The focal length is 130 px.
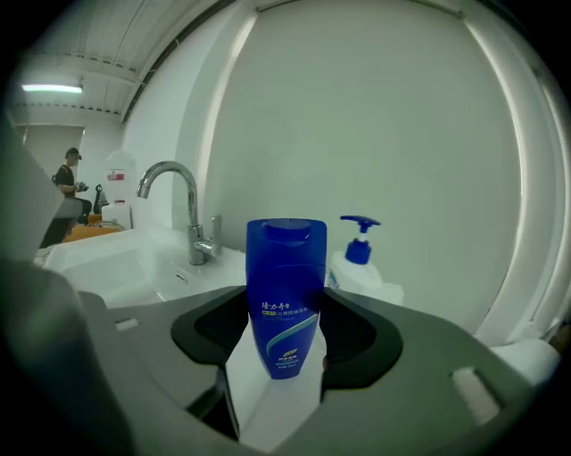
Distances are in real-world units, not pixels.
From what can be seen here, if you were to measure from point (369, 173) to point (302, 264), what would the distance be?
1.272 ft

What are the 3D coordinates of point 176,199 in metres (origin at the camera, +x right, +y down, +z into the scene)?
(-0.445, -0.096, 0.456)

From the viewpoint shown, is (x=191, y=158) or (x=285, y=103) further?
(x=191, y=158)

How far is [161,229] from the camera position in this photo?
466 mm

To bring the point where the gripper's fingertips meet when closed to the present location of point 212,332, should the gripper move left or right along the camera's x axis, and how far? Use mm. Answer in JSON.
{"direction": "left", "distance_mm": 31}

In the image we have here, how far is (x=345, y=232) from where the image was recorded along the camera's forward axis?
0.381 m

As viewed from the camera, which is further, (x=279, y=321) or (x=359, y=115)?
(x=359, y=115)

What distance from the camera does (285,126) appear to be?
0.400 m

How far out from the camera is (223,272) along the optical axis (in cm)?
30.5

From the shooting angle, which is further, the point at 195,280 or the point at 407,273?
the point at 407,273

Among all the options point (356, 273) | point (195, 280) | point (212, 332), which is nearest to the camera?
point (212, 332)

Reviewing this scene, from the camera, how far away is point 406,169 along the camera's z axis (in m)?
0.294

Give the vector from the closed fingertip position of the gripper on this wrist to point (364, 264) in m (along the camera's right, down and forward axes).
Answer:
(0.104, -0.003, 0.043)

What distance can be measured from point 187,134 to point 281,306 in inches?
26.81

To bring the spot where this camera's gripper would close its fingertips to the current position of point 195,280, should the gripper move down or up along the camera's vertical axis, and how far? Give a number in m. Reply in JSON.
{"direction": "down", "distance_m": 0.082}

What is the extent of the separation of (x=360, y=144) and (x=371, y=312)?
1.403 feet

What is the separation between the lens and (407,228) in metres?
0.315

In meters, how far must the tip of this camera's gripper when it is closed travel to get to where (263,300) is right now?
0.038

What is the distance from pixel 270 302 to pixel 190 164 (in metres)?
0.640

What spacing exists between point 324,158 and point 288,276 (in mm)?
396

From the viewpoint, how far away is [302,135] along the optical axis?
0.386m

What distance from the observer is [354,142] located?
336mm

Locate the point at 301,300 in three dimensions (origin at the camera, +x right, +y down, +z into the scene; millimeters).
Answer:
(9, 45, 72)

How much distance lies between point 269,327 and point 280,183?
1.351 feet

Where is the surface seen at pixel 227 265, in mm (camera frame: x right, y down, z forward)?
(-150, 110, 325)

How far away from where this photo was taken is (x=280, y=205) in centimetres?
44.2

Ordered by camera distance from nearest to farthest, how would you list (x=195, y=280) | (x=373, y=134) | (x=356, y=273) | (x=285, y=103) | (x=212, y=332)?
(x=212, y=332)
(x=356, y=273)
(x=195, y=280)
(x=373, y=134)
(x=285, y=103)
